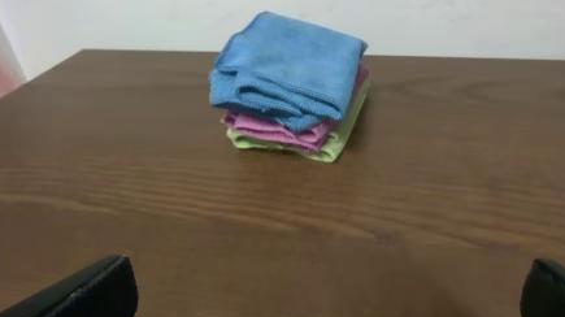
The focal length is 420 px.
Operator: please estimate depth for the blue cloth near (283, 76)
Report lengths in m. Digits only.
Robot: 0.375
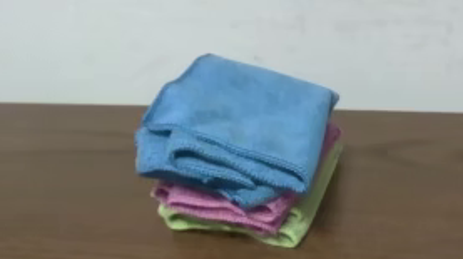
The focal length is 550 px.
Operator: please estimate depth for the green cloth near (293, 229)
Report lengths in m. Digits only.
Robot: 0.402
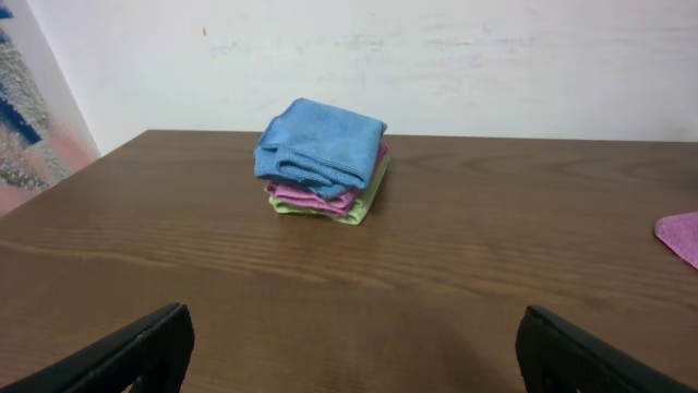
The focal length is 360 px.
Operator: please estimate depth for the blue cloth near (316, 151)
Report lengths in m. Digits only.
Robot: 0.375
